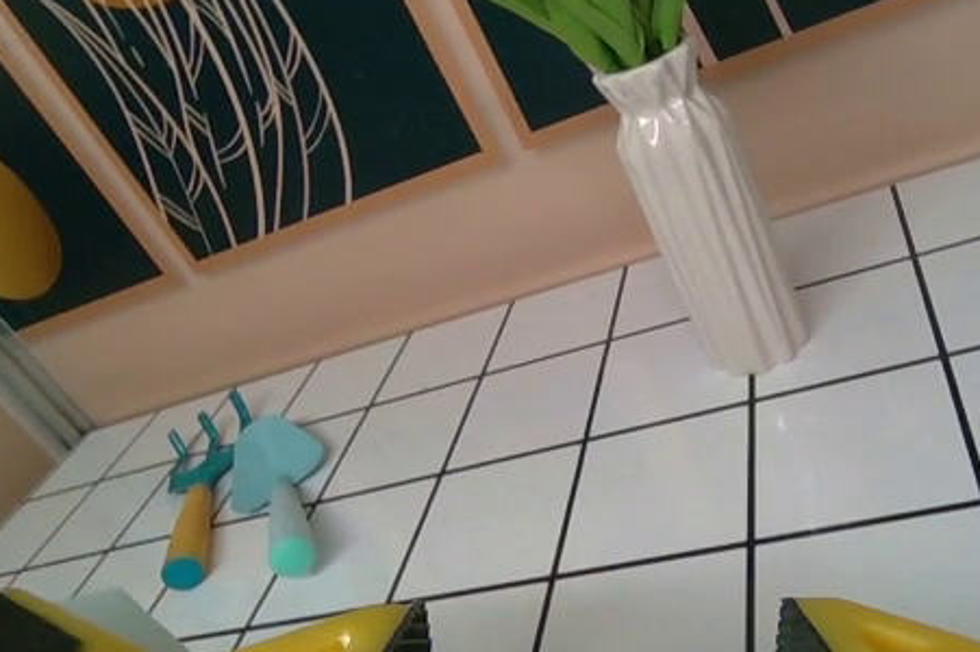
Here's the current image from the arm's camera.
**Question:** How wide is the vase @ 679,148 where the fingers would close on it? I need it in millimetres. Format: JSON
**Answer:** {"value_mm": 55}

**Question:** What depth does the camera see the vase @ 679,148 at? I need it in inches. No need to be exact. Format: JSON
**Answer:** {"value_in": 16}

